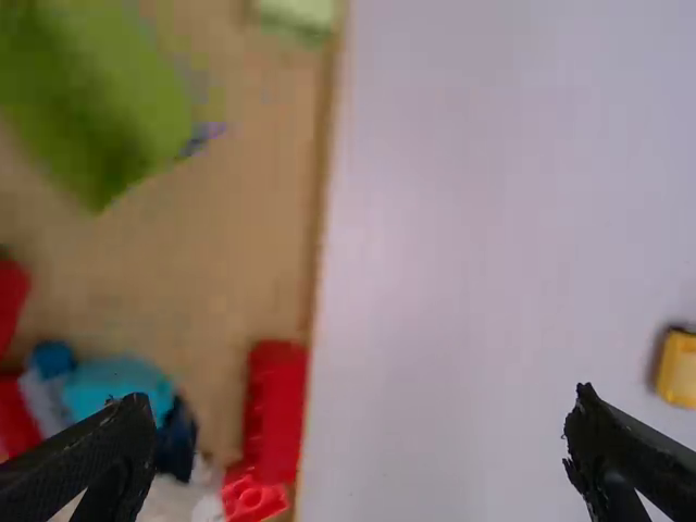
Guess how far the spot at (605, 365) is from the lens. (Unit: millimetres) 327 mm
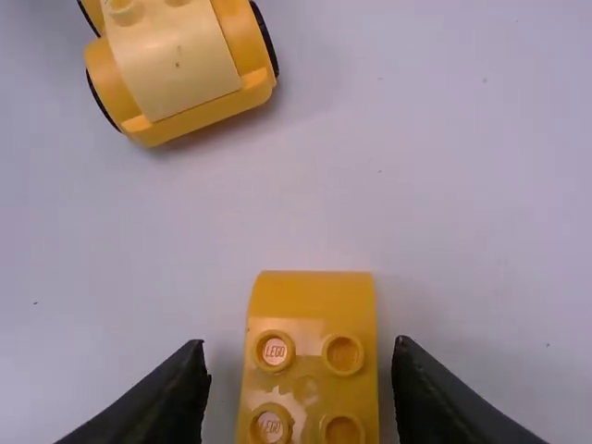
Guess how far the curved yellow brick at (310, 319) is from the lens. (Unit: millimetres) 85 mm
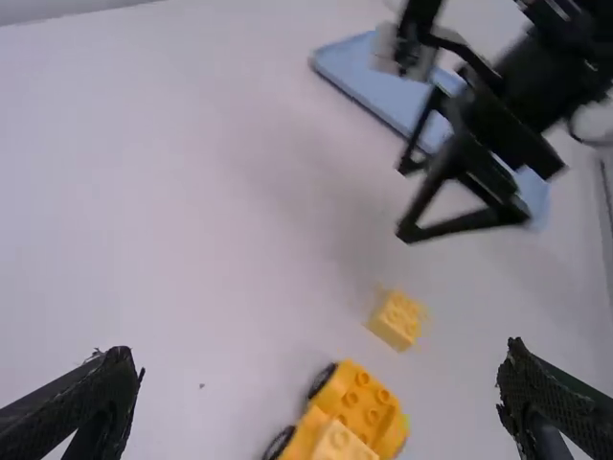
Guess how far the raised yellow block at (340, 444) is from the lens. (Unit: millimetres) 193 mm
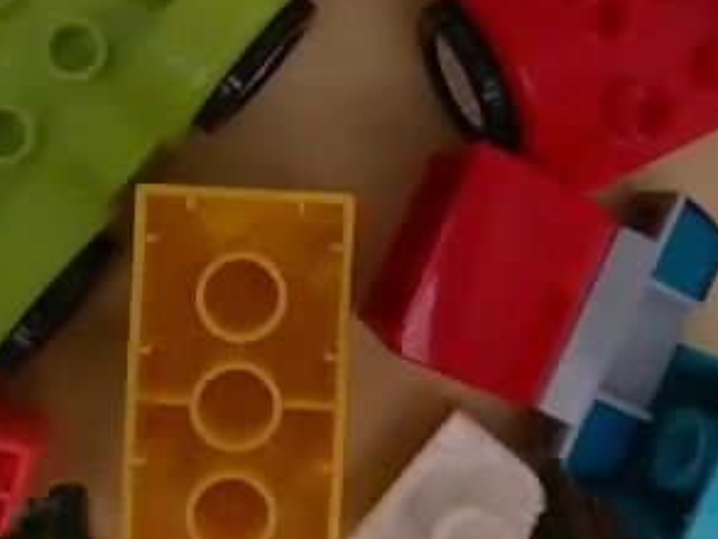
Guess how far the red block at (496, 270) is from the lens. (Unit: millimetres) 143 mm
